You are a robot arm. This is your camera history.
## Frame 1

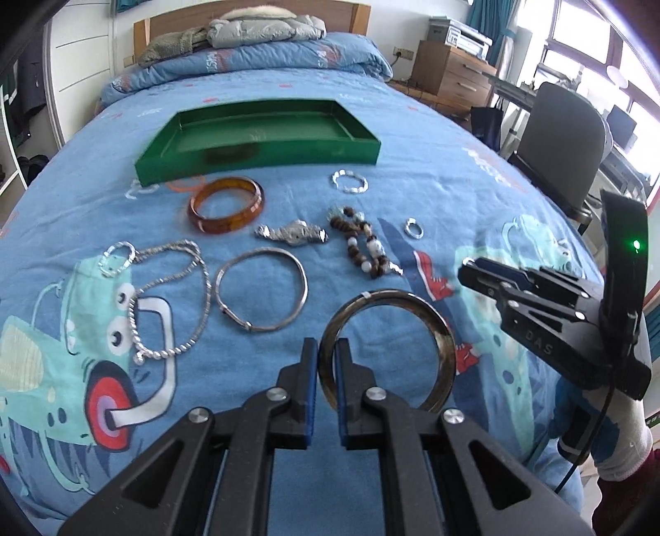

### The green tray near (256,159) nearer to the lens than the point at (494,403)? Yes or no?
no

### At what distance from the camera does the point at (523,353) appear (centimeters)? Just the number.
17.2

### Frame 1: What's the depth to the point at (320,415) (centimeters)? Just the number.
13.5

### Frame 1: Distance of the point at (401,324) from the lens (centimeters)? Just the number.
17.5

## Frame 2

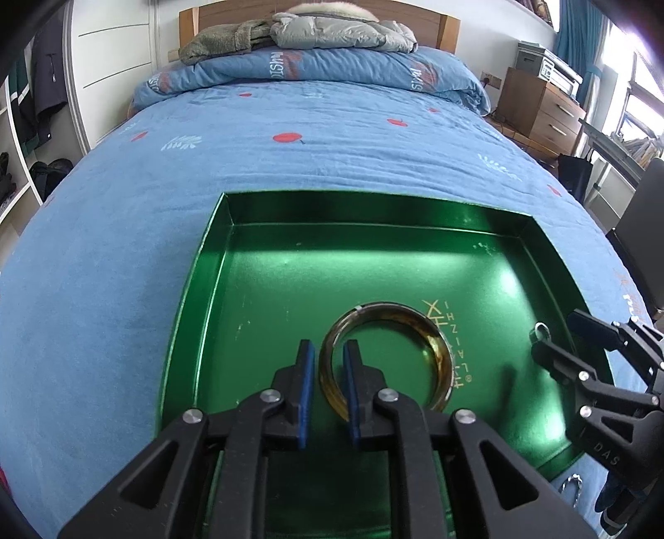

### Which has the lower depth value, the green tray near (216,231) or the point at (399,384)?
point at (399,384)

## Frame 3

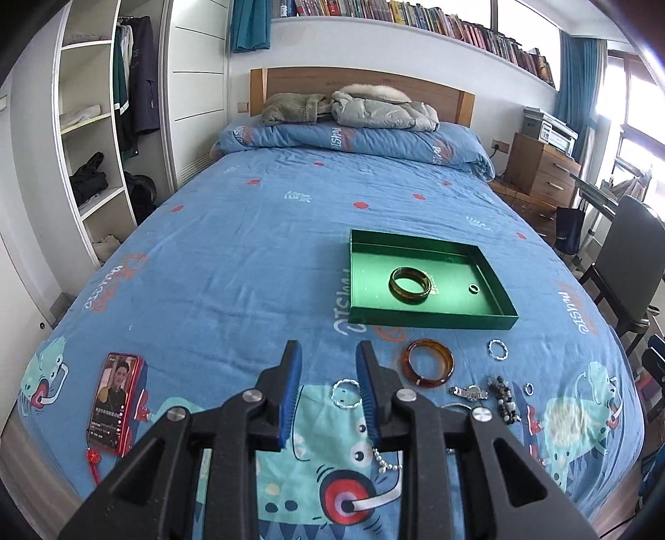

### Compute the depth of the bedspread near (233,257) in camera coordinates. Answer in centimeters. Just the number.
47.5

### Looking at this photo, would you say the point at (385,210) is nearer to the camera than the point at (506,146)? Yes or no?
yes

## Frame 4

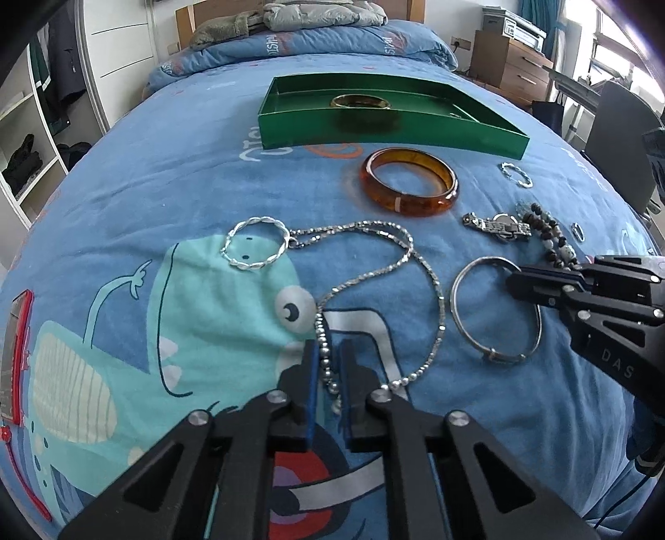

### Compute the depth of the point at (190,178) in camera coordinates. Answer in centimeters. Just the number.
18.7

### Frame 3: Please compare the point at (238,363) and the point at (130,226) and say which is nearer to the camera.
point at (238,363)

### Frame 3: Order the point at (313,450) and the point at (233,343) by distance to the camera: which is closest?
point at (313,450)

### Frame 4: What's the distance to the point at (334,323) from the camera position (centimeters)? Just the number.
12.2

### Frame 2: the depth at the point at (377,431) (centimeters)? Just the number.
6.7

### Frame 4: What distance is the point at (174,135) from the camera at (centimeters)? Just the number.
26.0

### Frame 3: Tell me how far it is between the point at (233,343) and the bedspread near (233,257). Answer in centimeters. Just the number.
20.1

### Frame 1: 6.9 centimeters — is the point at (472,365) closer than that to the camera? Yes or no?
no

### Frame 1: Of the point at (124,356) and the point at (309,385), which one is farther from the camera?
point at (124,356)

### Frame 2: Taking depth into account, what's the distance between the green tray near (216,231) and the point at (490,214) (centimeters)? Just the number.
23.3

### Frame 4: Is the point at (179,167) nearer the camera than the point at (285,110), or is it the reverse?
point at (179,167)

